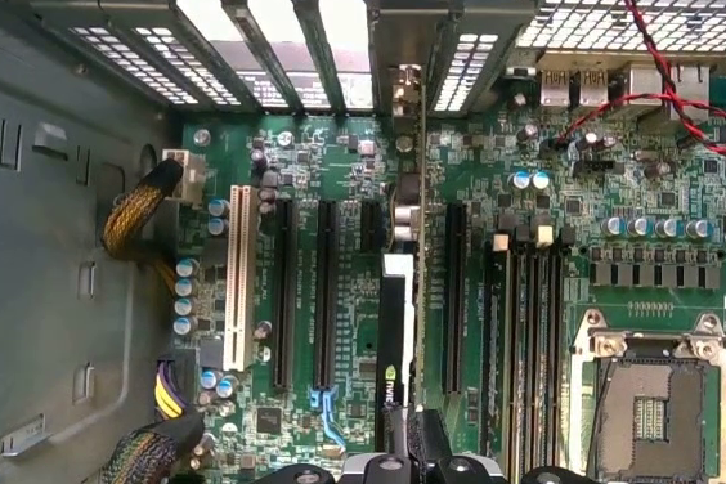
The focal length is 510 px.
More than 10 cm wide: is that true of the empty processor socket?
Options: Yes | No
No
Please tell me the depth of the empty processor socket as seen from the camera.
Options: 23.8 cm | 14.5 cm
23.8 cm
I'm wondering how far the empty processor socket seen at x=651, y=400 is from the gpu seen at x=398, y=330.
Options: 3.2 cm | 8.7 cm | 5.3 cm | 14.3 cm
14.3 cm
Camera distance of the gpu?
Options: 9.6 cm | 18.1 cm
18.1 cm
